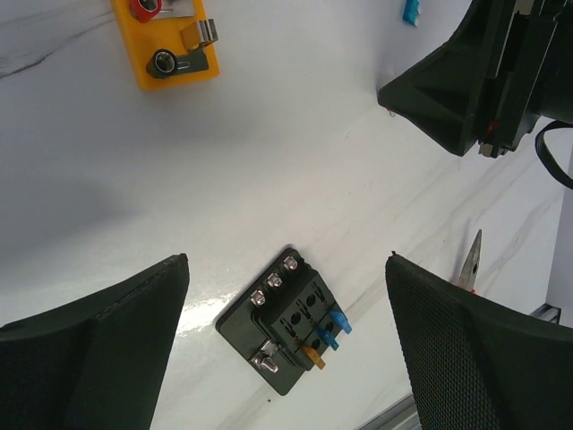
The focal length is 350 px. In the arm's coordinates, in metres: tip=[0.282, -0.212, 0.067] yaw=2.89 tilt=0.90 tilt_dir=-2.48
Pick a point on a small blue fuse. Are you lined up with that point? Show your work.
Small blue fuse: pixel (410, 15)
Going straight down, the gripper lands at: (214, 233)
Offset right in the image ≈ 0.166 m
Offset up in the image ≈ 0.142 m
Image right, in the arm's axes = (cos(yaw), sin(yaw)) = (cos(2.89), sin(2.89)) = (-0.969, 0.249)
Image up, in the arm's axes = (-sin(yaw), cos(yaw)) = (-0.249, -0.969)
Move = offset right × image right + offset up × image up = 0.166 × (-0.969, 0.249) + 0.142 × (-0.249, -0.969) = (-0.196, -0.096) m
New position = tip + move = (0.282, -0.212) + (-0.196, -0.096) = (0.086, -0.308) m
Distance to move = √((-0.196)² + (-0.096)²) = 0.218 m
Lined up (within 0.02 m)? 0.218 ≥ 0.02, so no
